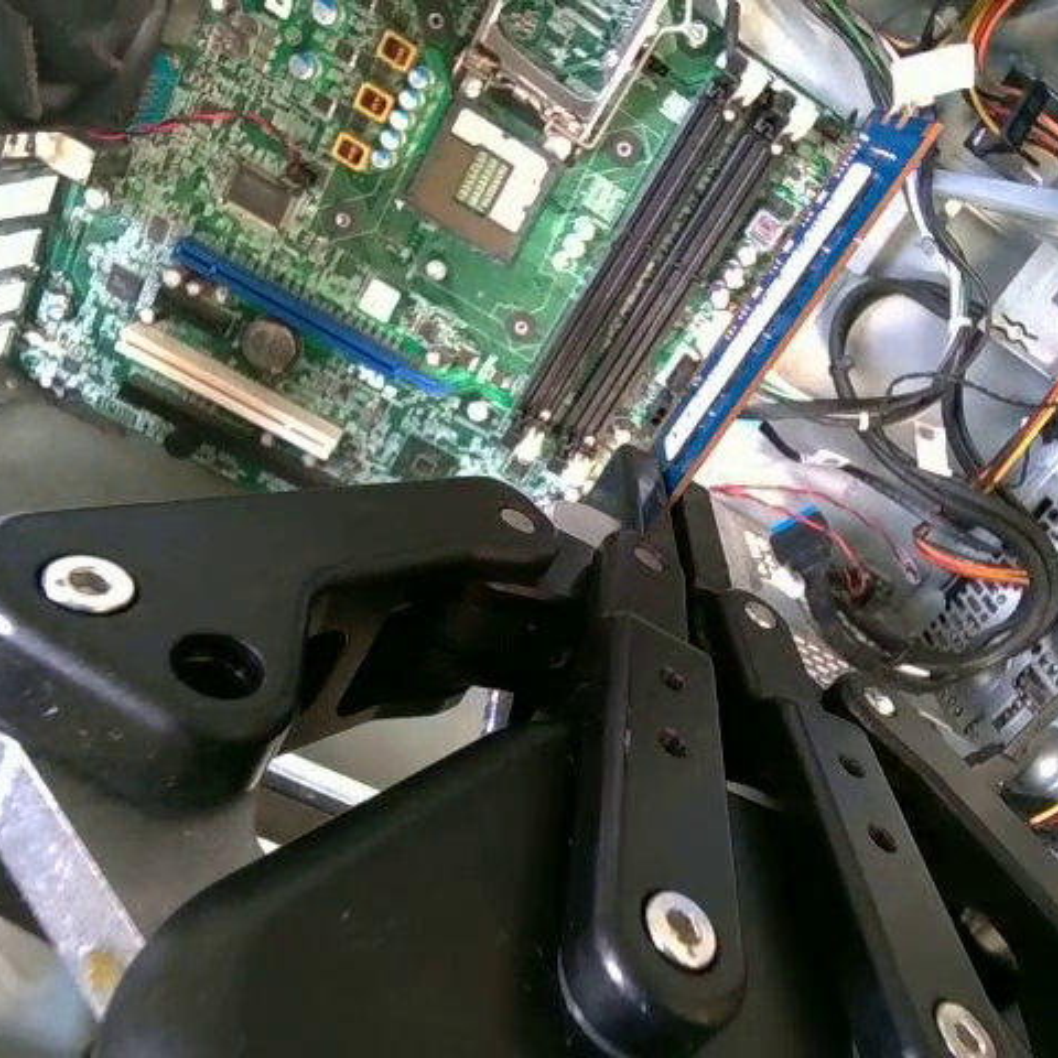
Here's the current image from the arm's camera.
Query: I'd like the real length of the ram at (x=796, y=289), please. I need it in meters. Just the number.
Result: 0.07
